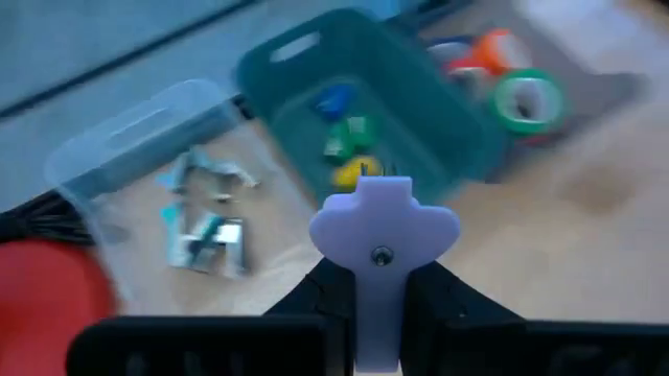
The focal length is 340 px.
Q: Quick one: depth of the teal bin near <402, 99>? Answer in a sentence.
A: It's roughly 32.9 centimetres from the lens.
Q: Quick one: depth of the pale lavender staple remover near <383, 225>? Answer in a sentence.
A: It's roughly 7.8 centimetres from the lens.
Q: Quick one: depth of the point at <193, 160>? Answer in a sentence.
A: It's roughly 30.4 centimetres from the lens.
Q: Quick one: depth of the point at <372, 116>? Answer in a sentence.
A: It's roughly 35.0 centimetres from the lens.
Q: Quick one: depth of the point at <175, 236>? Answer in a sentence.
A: It's roughly 29.5 centimetres from the lens.
